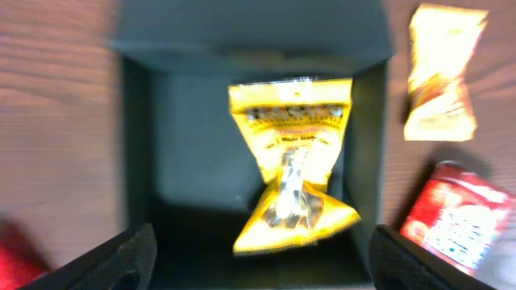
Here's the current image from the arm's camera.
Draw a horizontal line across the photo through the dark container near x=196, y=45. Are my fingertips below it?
Yes.
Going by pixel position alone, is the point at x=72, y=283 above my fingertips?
No.
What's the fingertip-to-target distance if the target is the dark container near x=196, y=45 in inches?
Roughly 5.4 inches.
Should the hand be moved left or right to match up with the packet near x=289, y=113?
Right.
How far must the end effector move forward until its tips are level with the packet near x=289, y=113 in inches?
Roughly 6.1 inches.
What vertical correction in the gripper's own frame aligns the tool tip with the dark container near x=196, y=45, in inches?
2.2 inches up.
